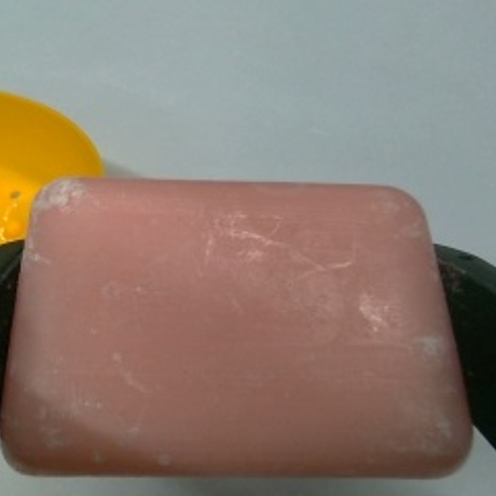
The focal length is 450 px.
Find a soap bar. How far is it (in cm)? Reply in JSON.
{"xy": [234, 339], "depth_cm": 7.2}
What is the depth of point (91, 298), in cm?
7.5
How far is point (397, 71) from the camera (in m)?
0.229
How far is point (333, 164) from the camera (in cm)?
20.4
